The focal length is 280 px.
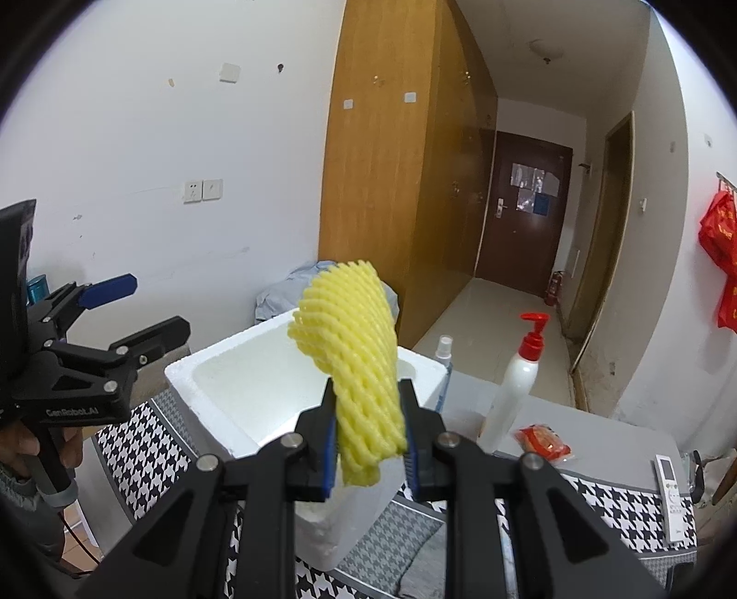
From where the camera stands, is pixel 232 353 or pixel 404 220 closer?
pixel 232 353

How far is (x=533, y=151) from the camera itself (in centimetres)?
269.9

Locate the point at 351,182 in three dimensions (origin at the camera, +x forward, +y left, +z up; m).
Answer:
(1.412, 0.096, 0.710)

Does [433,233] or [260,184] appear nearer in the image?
[260,184]

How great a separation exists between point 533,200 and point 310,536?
3865mm

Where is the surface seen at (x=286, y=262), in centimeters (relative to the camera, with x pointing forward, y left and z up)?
(147.3, 44.9, 27.7)

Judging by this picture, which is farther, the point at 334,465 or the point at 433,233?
the point at 433,233

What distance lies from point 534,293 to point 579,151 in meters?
2.069

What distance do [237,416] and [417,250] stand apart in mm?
1353

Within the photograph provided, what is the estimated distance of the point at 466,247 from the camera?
2.741 metres

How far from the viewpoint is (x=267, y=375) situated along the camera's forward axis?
28.1cm

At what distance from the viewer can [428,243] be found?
5.247 feet

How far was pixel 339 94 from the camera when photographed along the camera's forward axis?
1.231m

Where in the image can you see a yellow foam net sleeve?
(355, 360)

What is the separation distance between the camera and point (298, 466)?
0.072 m

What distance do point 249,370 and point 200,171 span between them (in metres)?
1.020

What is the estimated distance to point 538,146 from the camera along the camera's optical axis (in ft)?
8.622

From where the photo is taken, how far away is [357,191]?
55.70 inches
